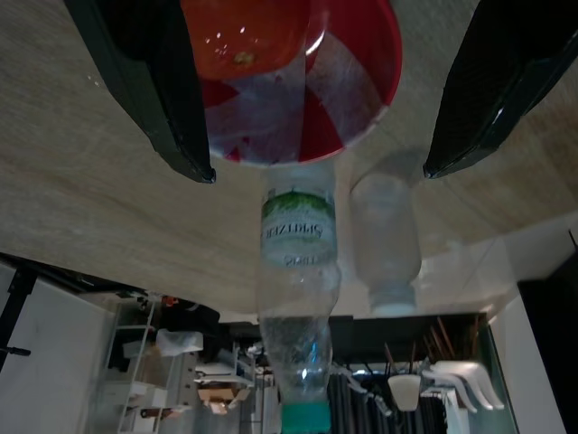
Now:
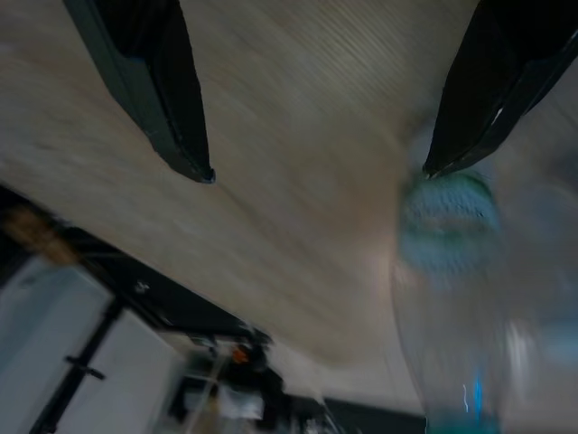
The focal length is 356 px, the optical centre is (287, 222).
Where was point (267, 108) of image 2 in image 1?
[134, 136]
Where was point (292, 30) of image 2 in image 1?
hidden
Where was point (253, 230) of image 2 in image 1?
[149, 226]
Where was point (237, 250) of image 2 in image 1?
[138, 242]
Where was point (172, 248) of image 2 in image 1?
[70, 247]
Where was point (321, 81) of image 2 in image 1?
hidden
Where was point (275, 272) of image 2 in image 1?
[180, 253]
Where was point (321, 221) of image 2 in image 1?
[209, 214]
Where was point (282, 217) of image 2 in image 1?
[173, 214]
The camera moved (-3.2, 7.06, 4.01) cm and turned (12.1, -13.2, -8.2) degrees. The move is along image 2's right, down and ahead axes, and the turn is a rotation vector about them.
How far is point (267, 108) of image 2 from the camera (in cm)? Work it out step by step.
Match in image 1: (134, 136)
Lens distortion: small
With the camera's turn undone = (134, 136) rotated by (-12.1, 13.2, 8.2) degrees = (234, 202)
Parallax in y = 202 - 108 = 94 px
Pixels from centre = 202 - 222 = -20 px
Depth = (focal length * move down - pixels from centre * move ahead) / parallax = (356 * 7.06 - (-20) * 4.01) / 94 = (2513.36 - (-80.2)) / 94 = 2593.56 / 94 = 27.6 cm
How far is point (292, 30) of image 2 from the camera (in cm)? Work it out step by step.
Match in image 1: hidden, so can't triangulate
Depth by eye: about 22.7 cm
